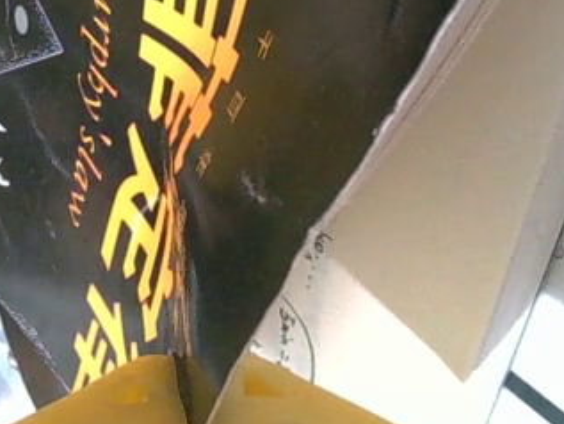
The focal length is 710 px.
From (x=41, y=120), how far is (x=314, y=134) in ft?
0.278

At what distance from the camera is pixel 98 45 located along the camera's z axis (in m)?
0.115

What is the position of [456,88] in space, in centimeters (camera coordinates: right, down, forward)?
(2.1, -1.5, 8.9)

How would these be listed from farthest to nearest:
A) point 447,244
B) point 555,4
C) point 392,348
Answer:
point 392,348 → point 447,244 → point 555,4

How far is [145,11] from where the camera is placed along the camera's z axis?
10.2 cm

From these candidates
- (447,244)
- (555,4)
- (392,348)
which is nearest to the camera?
(555,4)

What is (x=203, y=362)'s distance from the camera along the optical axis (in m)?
0.083

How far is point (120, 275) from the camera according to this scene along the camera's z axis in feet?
0.416

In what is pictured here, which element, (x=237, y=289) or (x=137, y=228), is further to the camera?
(x=137, y=228)

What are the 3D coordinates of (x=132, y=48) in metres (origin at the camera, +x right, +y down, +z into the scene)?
(-0.023, -0.026, 0.107)

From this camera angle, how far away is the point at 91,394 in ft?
0.256

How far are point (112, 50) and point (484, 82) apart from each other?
0.059 metres

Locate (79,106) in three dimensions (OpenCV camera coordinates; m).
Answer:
(-0.037, -0.019, 0.126)

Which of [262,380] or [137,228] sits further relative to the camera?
[137,228]

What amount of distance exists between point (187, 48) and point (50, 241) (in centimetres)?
7.5

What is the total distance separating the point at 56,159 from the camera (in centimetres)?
13.9

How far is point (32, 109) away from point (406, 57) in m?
0.099

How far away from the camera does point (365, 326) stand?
5.24 inches

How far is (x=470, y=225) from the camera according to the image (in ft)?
0.321

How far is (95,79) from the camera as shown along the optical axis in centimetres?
11.9

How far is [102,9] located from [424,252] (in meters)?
0.063

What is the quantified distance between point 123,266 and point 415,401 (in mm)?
57
